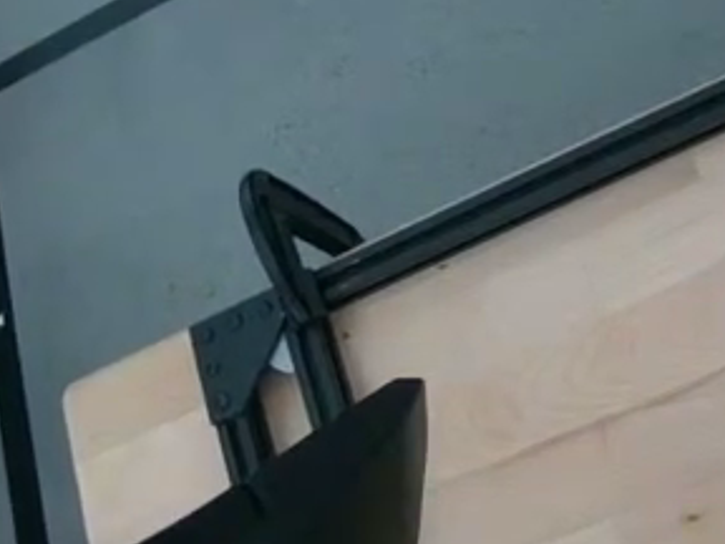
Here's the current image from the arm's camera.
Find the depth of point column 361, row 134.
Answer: 1.51 metres.
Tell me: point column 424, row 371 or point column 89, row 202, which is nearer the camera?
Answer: Point column 424, row 371.
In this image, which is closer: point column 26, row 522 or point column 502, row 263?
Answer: Point column 502, row 263.
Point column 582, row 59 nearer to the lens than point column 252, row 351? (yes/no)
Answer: No.
